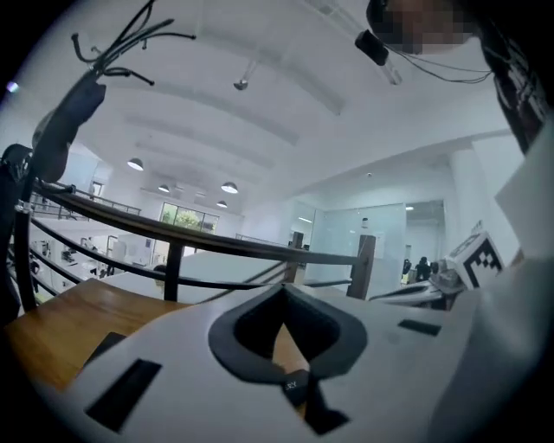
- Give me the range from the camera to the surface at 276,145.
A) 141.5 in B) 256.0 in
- A
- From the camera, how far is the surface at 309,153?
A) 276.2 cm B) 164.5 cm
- A
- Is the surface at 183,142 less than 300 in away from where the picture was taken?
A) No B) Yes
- B
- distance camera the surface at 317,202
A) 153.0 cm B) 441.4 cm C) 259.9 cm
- B
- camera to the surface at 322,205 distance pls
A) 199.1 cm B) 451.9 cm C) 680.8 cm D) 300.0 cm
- B
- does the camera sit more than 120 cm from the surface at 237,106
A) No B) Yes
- B
